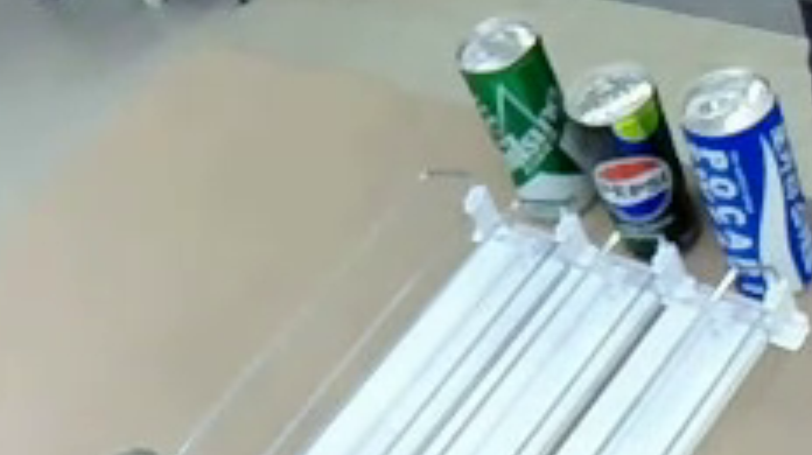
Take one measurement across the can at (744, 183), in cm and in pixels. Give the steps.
Actual size ≈ 5.1 cm
Edges: (701, 195), (796, 169)
Size in pixels = √((796 - 701)² + (195 - 169)²) = 98 px
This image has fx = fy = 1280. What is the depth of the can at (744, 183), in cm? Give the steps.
Distance = focal length · actual size / size in pixels = 1280 · 5.1 / 98 = 66.6 cm
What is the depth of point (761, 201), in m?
0.65
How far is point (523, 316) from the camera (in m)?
0.81
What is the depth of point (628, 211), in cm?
75.1
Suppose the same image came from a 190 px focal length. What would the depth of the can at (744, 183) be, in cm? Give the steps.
Distance = focal length · actual size / size in pixels = 190 · 5.1 / 98 = 9.9 cm
